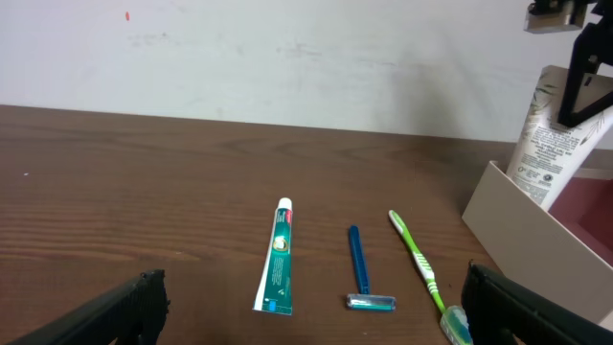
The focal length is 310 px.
| the tube at pixel (554, 148) left-right relation to gripper | right |
| range to the green toothbrush from gripper tips | 23.0 centimetres |
| measured depth of the tube at pixel (554, 148) | 30.9 centimetres |
